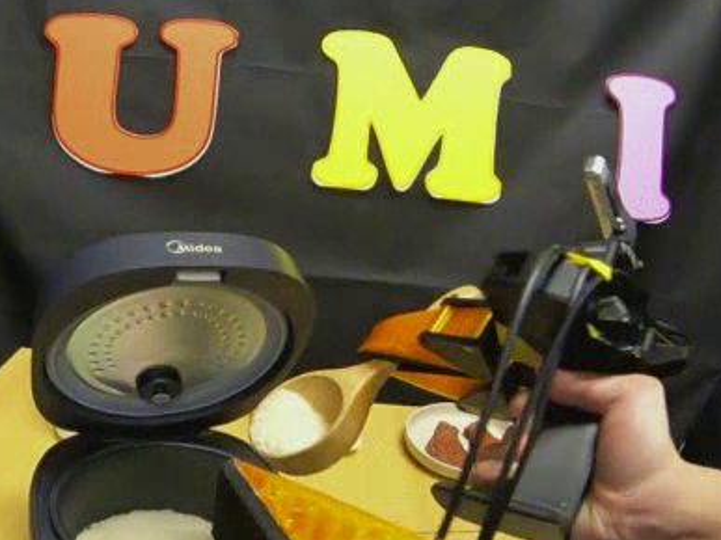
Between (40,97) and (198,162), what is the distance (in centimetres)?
28.9

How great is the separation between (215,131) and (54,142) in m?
0.265

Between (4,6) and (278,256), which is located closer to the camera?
(278,256)

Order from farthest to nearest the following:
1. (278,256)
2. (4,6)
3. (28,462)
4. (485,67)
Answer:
(485,67) → (4,6) → (28,462) → (278,256)

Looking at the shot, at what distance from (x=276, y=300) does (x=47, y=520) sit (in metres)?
0.252

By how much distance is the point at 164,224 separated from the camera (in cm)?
91.8

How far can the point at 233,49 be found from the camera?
0.865 meters

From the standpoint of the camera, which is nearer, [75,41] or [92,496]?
[92,496]

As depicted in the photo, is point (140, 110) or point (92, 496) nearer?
point (92, 496)

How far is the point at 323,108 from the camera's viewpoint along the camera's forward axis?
36.43 inches

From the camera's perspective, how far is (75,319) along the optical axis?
0.364m

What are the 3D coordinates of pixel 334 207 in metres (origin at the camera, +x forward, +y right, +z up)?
(0.968, -0.041, 0.113)

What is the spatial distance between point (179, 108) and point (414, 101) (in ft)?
1.264

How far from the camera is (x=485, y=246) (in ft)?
3.346

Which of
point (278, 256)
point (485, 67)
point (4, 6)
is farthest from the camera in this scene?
point (485, 67)

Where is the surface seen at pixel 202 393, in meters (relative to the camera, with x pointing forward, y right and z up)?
(0.499, -0.132, -0.124)

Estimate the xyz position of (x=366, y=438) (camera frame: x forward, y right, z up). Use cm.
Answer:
(80.1, 2.3, -25.9)

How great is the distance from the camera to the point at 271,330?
1.519 ft

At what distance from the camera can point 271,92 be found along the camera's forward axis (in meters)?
0.899

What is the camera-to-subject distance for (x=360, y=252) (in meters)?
0.991

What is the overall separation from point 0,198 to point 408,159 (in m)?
0.686

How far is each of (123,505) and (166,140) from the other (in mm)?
636

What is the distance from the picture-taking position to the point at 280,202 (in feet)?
3.108
